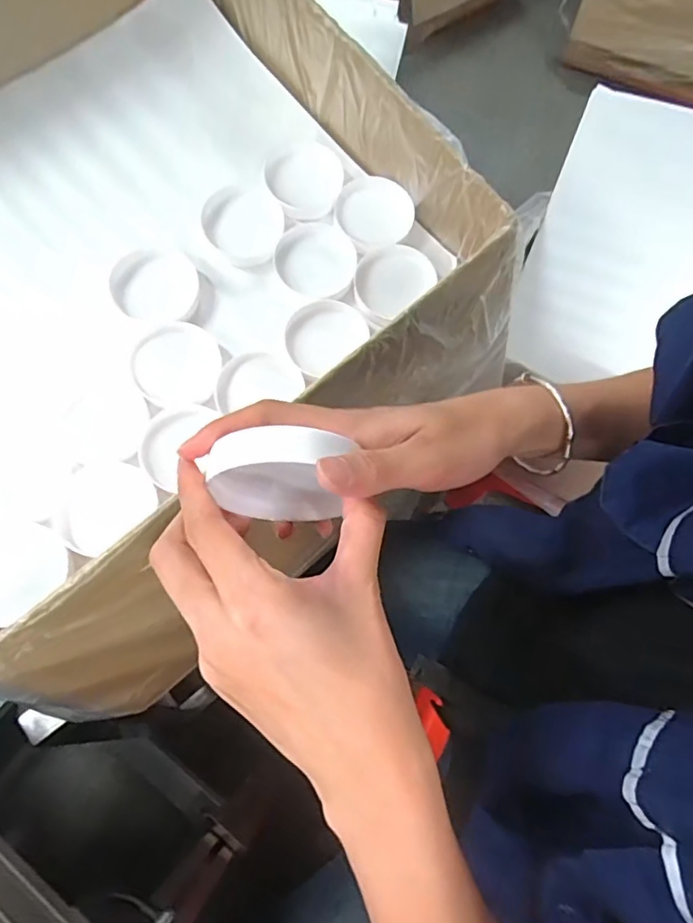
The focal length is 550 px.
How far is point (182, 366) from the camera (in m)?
0.473
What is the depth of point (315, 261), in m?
0.512
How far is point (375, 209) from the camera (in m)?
0.524
